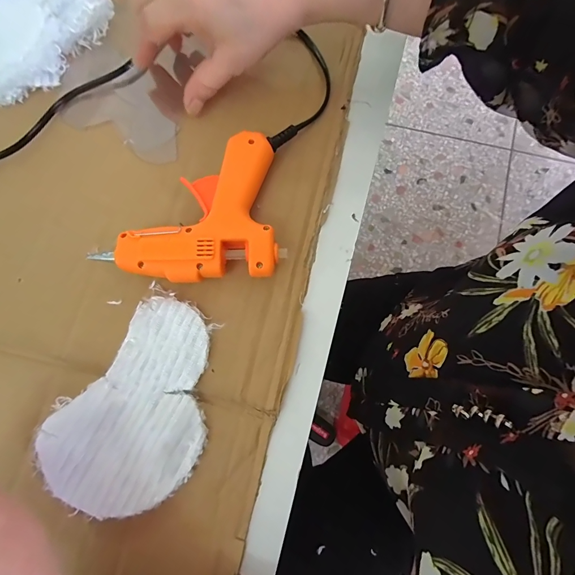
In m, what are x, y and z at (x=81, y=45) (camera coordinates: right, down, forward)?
(-0.183, -0.216, 0.299)

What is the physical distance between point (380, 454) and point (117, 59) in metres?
0.43

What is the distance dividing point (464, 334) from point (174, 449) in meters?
0.20

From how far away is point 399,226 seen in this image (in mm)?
1114

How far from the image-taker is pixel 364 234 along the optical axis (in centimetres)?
110.5

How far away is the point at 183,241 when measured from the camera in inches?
9.20

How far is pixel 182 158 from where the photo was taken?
0.913 feet

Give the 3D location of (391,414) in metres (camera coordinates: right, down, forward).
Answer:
(0.093, 0.113, 0.298)

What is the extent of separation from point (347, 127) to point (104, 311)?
9.81 inches

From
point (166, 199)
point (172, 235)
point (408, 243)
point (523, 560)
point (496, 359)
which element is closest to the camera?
point (523, 560)

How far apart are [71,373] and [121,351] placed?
0.04 meters

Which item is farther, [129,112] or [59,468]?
[129,112]

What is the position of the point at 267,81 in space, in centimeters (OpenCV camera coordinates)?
(-1.7, -17.8, 29.1)

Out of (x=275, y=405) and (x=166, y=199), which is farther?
(x=166, y=199)

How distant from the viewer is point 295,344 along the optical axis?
249 mm

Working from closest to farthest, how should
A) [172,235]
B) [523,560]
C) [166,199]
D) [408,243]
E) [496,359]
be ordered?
1. [523,560]
2. [496,359]
3. [172,235]
4. [166,199]
5. [408,243]

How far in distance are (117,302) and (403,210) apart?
3.463 ft

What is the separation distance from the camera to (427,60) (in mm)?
275

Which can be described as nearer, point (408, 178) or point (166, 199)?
point (166, 199)

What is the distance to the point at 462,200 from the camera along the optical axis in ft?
3.71

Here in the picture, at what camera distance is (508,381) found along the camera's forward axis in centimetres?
19.9

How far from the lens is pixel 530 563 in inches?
5.80

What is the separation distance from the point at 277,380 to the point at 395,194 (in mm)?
1049
